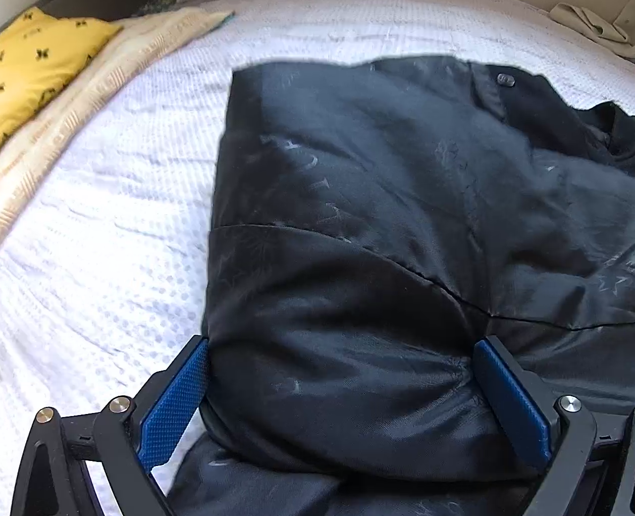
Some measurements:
camera range gap the spot at (521, 156) over the spot at (252, 453): 1 inch.
camera-to-spot at (360, 222) distance: 4 inches.
distance between the spot at (337, 499) and the spot at (521, 156): 6 inches.
